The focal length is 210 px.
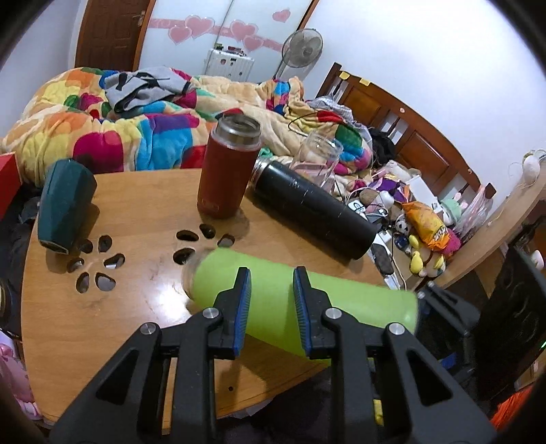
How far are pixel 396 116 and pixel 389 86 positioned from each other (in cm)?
23.4

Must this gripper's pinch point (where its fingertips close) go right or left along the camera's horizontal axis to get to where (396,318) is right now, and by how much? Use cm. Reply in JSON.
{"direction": "right", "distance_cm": 7.9}

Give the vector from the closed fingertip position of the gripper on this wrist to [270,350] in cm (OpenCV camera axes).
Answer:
(-0.3, 9.5, 5.0)

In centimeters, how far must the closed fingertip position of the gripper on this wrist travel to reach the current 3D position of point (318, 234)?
19.4

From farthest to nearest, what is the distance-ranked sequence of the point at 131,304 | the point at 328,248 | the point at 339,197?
the point at 339,197
the point at 328,248
the point at 131,304

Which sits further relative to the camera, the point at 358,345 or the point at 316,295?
the point at 316,295

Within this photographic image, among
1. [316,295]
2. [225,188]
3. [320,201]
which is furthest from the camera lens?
[320,201]

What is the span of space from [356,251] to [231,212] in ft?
0.61

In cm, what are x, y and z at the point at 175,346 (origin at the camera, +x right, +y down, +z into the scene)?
(-3.9, 5.0, 6.5)

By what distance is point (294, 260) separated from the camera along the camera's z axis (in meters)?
0.28

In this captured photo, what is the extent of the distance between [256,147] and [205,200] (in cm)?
9.3

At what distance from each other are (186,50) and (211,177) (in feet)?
6.75

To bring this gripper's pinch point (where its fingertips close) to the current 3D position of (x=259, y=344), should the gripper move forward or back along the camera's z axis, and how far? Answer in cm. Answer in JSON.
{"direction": "forward", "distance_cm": 5.2}

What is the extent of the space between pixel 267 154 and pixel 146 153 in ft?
1.21

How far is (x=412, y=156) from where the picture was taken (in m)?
1.03

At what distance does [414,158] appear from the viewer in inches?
40.23

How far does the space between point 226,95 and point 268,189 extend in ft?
2.58

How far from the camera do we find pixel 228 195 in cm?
24.7

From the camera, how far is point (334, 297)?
12.4 cm

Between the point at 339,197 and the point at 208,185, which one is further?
the point at 339,197

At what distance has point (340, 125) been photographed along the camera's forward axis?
2.537 feet

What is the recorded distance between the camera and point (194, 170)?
327 millimetres

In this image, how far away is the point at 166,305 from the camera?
0.17 m

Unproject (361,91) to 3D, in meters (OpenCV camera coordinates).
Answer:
(0.644, -0.936, 1.216)

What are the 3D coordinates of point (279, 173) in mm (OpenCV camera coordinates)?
(9, -68, 298)

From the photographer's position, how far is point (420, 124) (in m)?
0.94

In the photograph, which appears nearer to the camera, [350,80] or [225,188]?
[225,188]
